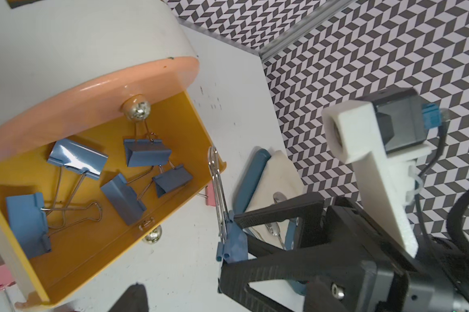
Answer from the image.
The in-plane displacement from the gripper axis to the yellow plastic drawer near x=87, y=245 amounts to 12.8 cm to the left and 12.7 cm down.
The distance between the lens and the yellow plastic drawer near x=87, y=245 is 27.2 cm.
